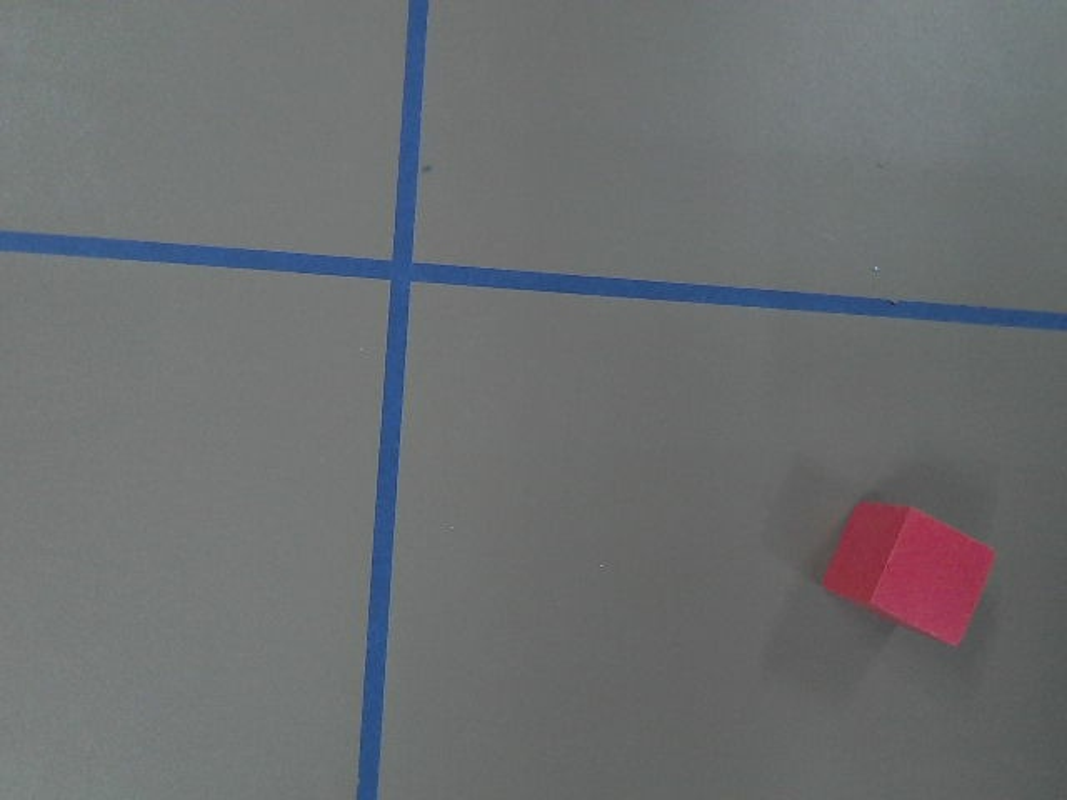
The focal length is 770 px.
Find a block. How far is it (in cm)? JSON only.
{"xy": [906, 565], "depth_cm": 37.2}
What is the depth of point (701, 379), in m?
0.42
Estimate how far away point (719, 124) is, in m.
0.43
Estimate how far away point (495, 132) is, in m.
0.41
